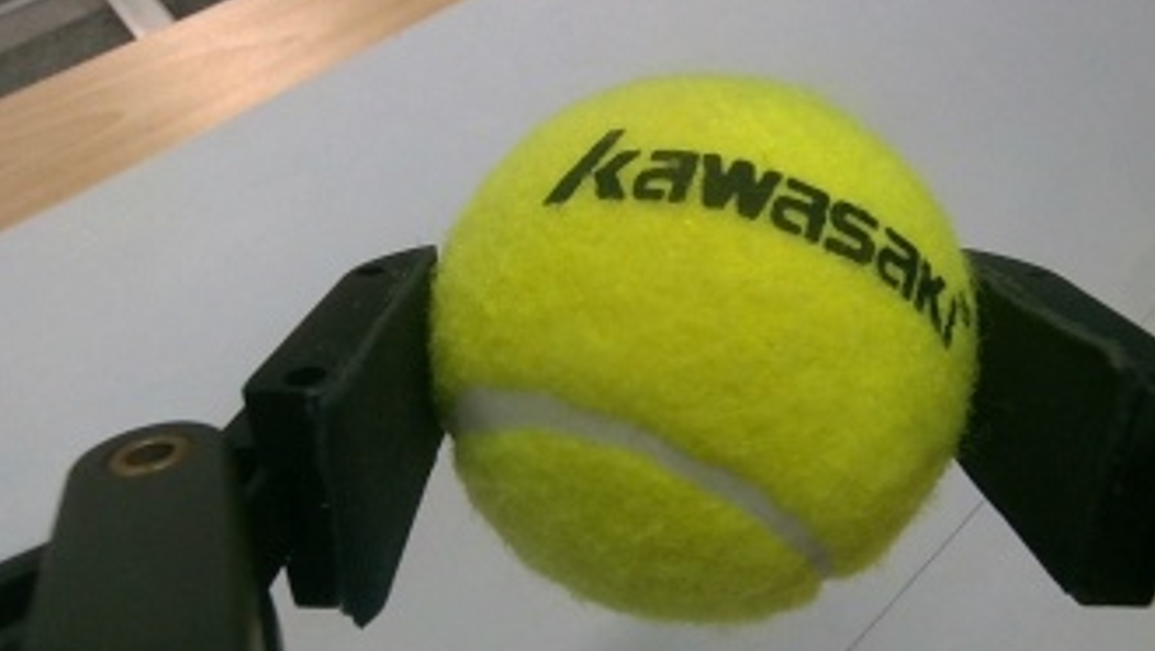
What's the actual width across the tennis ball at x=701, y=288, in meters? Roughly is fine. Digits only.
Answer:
0.07
